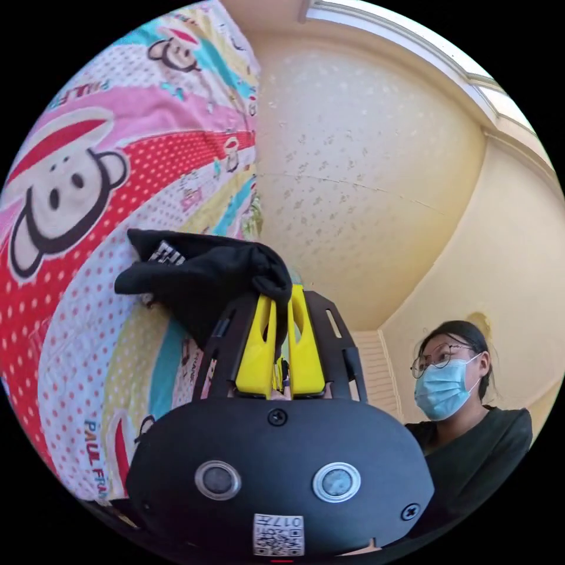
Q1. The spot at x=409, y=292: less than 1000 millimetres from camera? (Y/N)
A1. N.

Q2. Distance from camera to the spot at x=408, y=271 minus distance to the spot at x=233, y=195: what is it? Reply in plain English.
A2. The spot at x=408, y=271 sits 978 millimetres further back.

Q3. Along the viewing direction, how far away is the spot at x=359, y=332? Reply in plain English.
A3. Looks like 2628 millimetres.

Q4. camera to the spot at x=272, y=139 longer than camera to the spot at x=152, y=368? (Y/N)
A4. Y.

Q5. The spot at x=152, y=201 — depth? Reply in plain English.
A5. Maybe 188 millimetres.

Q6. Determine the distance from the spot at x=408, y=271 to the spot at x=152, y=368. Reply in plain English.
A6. Approximately 2175 millimetres.

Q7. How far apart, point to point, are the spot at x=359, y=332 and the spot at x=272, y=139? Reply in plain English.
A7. Best guess: 2832 millimetres.

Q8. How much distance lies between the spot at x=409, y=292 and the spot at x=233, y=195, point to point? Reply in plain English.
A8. Close to 2301 millimetres.

